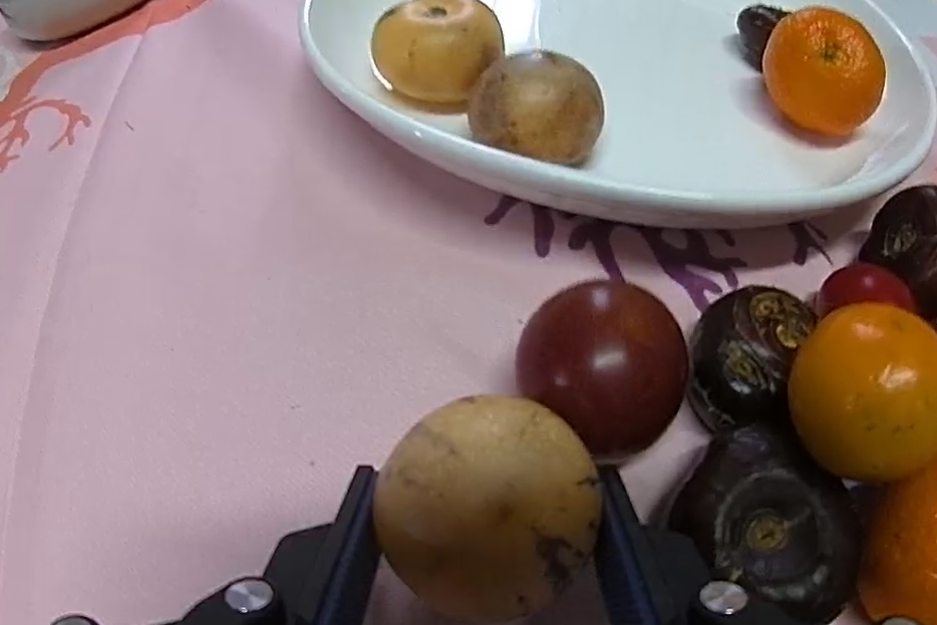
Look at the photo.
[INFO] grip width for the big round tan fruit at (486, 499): 1.6 inches
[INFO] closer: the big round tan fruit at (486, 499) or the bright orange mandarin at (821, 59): the big round tan fruit
